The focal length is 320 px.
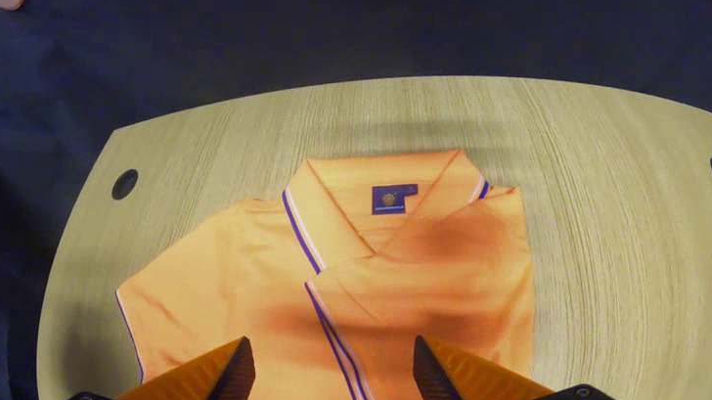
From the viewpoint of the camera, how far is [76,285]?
0.288 meters

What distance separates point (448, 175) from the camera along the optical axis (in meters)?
0.268

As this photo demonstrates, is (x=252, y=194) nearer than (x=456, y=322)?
No

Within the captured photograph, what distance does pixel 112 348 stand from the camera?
23.4cm

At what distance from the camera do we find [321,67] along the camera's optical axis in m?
0.351

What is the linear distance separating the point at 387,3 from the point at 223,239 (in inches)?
12.24

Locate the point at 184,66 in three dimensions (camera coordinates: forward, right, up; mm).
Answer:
(330, -217, 202)

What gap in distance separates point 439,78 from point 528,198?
0.661 feet

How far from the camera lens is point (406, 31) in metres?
0.288

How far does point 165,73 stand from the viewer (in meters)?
0.334

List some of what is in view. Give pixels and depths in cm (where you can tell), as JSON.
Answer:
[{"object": "wooden desk", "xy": [637, 267]}, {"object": "orange polo shirt", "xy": [323, 324], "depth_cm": 22.1}]

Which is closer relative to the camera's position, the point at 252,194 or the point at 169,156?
the point at 252,194

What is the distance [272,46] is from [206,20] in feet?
0.284

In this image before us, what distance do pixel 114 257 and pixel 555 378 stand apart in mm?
479

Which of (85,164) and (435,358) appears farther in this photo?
(85,164)

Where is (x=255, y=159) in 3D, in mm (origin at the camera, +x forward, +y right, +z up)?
(334, -111, 52)

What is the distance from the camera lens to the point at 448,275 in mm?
225

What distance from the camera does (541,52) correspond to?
0.927ft
